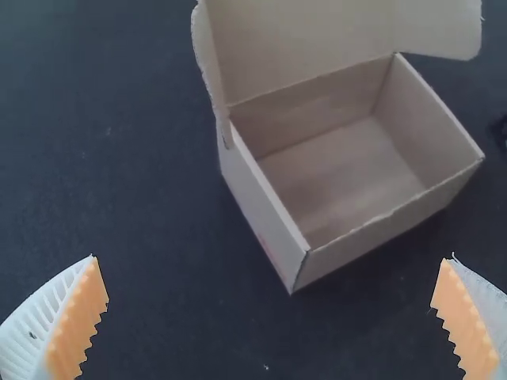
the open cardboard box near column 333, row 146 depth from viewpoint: 16 inches
